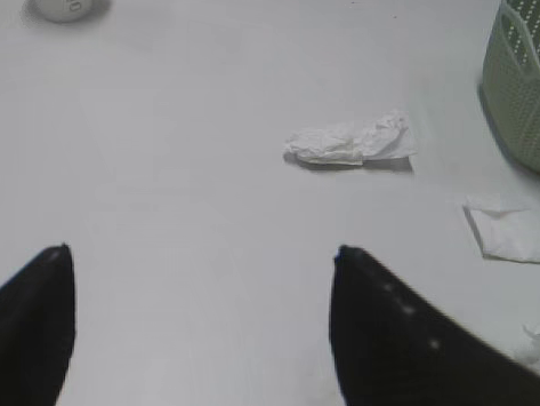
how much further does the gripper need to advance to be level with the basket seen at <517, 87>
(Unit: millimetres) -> 319
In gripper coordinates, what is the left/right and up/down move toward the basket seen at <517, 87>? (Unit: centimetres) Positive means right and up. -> (+24.4, -4.1)
